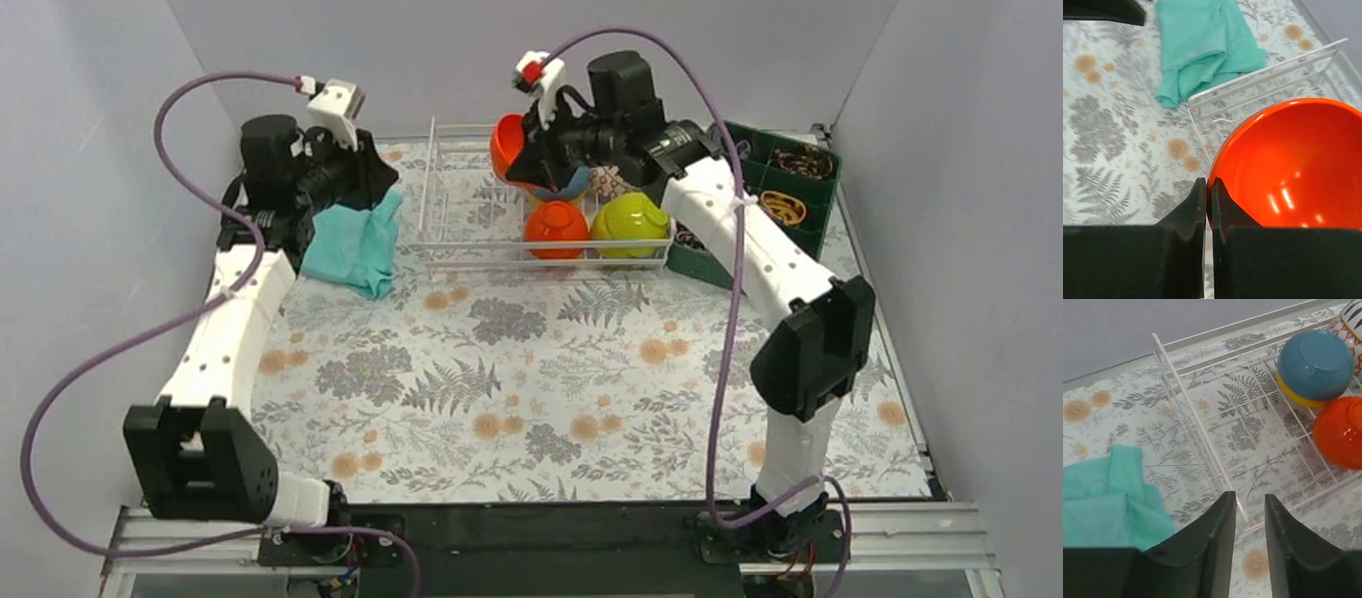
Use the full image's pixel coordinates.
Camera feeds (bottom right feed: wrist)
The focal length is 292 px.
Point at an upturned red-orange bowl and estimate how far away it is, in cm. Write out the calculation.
Position in the image: (1351, 432)
Edges: (1351, 396), (1351, 469)
Size in the image = 469 - 396 = 73 px
Real size: about 10.2 cm
Distance from the camera = focal length * real size / size in the image = 292 * 10.2 / 73 = 40.8 cm
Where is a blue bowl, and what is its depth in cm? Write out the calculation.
Position in the image: (1315, 363)
Edges: (1315, 329), (1315, 407)
Size in the image = 407 - 329 = 78 px
Real size: about 11.2 cm
Distance from the camera = focal length * real size / size in the image = 292 * 11.2 / 78 = 41.9 cm
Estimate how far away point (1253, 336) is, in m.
0.539
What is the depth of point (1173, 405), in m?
0.466
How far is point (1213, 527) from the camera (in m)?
0.096
